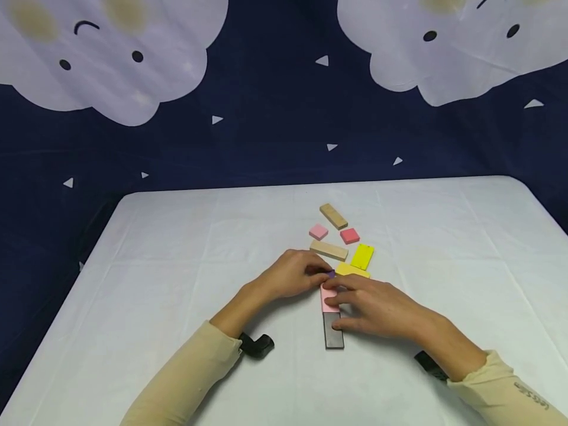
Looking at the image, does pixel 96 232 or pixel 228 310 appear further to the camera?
pixel 96 232

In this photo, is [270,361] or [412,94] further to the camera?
[412,94]

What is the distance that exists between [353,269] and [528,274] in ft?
1.028

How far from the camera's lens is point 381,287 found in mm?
439

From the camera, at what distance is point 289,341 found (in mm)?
469

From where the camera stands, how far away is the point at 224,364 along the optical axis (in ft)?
1.282

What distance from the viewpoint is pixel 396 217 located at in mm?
631

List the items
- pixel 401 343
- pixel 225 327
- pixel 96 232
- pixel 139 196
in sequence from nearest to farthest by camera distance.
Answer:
pixel 225 327 → pixel 401 343 → pixel 96 232 → pixel 139 196

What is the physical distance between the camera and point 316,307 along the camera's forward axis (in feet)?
1.655

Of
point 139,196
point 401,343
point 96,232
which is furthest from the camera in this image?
point 139,196

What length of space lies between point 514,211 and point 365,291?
0.447m

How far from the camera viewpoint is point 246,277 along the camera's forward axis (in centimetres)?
55.1

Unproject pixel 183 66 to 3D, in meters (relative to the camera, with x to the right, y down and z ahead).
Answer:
(-0.172, -0.277, 0.471)

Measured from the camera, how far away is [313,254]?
505 millimetres

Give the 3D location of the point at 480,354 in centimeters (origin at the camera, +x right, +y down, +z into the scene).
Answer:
(24.4, 19.5, 35.3)

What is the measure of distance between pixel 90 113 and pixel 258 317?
57.0cm

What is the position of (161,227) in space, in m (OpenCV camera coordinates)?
(-0.294, 0.038, 0.659)

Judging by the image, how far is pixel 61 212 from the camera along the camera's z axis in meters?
0.614

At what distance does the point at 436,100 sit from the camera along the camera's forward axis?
1.731 feet

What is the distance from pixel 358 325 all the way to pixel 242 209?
15.23 inches

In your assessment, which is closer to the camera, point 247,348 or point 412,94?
point 247,348

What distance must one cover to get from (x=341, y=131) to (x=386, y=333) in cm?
43.3

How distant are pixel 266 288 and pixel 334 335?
13.9 cm
